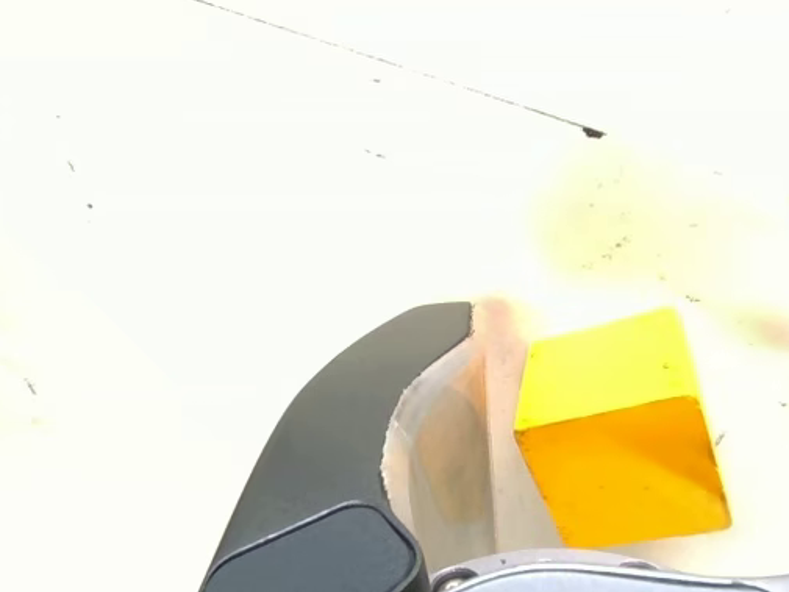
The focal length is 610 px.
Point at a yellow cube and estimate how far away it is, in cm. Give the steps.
Position in the image: (611, 427)
Edges: (526, 459), (703, 416)
Size in pixels = √((703 − 526)² + (459 − 416)²) = 182 px
Actual size ≈ 4.0 cm
Distance = focal length × actual size ÷ size in pixels = 610 × 4.0 ÷ 182 = 13.4 cm
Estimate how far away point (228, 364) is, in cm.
19.1
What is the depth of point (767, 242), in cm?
14.4
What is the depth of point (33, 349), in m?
0.203
